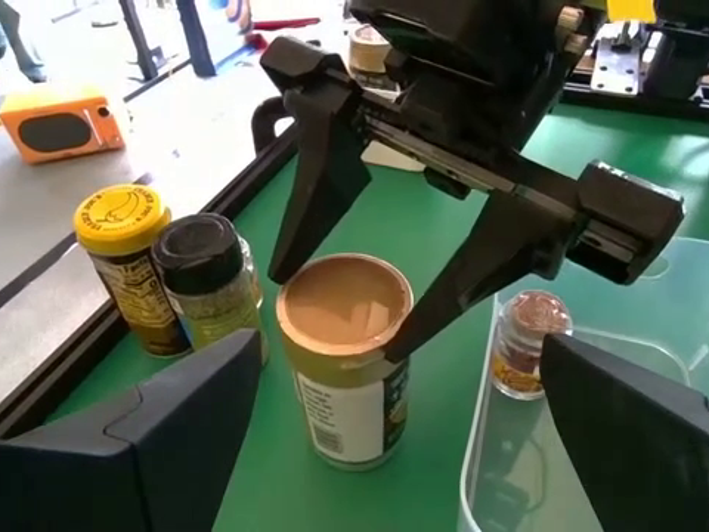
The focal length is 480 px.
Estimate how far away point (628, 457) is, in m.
0.076
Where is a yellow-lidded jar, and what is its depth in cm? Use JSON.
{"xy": [120, 266], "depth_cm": 26.3}
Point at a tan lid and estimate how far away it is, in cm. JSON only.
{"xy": [346, 314], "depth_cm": 20.7}
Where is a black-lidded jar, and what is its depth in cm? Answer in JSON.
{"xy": [207, 281], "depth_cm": 24.4}
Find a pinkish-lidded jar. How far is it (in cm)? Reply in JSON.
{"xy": [531, 339], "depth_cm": 25.6}
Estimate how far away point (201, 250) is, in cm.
24.1
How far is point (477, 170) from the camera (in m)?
0.190
